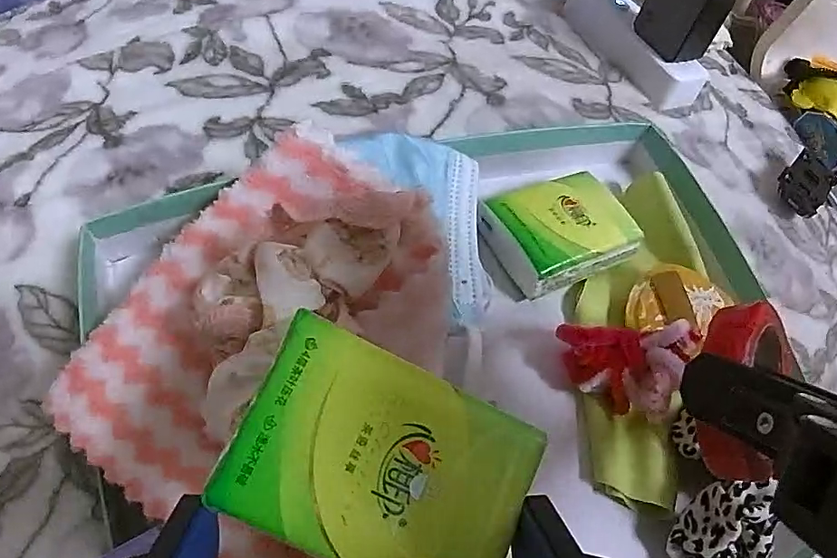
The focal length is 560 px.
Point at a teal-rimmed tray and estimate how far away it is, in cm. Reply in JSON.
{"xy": [692, 197], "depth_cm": 24.4}
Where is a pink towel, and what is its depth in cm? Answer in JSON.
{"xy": [183, 375], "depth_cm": 17.8}
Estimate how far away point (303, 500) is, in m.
0.107
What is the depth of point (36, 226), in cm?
24.2
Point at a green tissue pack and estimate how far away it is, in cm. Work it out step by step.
Pixel: (378, 461)
Edges: (249, 405), (513, 533)
Apparent size = √((513 − 249)² + (533 − 405)²) = 293 px
Actual size ≈ 6.2 cm
Depth = focal length × actual size ÷ apparent size = 560 × 6.2 ÷ 293 = 11.8 cm
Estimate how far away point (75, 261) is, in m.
0.235
